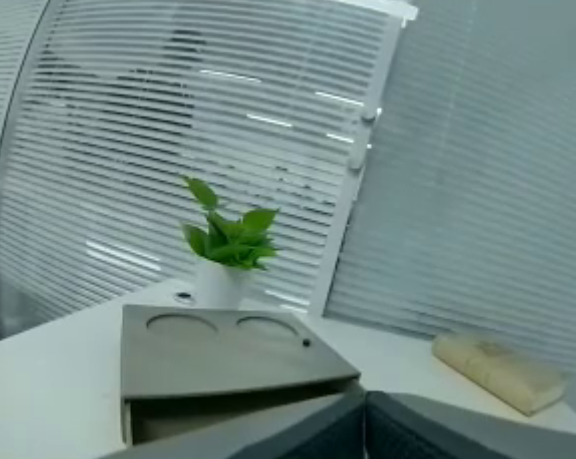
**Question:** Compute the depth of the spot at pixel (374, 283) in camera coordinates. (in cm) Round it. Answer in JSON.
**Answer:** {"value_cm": 62}

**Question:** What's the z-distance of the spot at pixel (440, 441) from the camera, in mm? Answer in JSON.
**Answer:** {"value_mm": 61}

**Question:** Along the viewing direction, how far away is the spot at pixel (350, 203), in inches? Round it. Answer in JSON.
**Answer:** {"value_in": 24}

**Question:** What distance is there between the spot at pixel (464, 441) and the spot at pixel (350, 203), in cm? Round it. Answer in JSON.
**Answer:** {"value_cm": 56}

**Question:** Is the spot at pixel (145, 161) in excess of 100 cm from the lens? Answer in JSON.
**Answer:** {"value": false}

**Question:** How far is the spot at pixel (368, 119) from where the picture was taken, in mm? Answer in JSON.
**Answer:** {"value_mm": 592}

